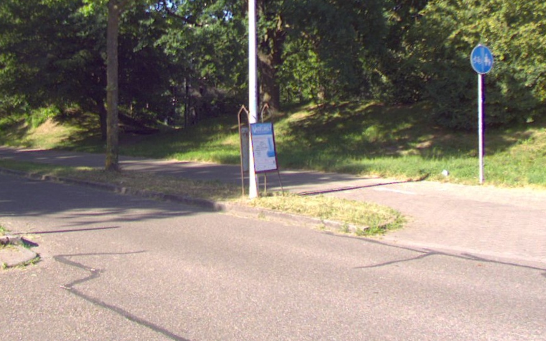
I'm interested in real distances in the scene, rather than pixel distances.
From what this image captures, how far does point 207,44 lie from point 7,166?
7820 mm

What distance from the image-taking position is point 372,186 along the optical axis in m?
13.2

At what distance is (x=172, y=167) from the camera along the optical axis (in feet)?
58.1

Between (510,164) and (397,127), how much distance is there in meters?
7.43

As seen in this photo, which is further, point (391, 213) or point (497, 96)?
point (497, 96)

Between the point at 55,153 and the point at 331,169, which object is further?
the point at 55,153

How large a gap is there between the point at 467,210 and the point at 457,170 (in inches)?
180

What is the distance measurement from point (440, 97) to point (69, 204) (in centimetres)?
1381

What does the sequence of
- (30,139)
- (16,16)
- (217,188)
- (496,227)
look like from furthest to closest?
(30,139)
(16,16)
(217,188)
(496,227)

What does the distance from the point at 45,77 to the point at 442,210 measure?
19848 mm

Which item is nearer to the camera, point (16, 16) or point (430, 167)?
point (430, 167)

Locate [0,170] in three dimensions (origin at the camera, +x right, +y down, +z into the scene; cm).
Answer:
(-847, 7, 1834)

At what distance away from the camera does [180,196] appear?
12094 mm

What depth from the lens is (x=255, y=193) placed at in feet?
38.2

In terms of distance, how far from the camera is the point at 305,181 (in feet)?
45.6

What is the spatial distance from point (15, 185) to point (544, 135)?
15.0 metres

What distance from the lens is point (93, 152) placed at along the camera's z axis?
2445cm

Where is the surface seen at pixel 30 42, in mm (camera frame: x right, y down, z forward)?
(-10499, -5362, 25406)

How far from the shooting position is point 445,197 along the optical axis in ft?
38.3

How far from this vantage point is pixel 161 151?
2256 centimetres

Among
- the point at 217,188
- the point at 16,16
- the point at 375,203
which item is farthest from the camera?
the point at 16,16

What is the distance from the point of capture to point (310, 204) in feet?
33.7

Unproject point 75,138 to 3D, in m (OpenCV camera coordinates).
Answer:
(-10.23, -1.57, 31.14)
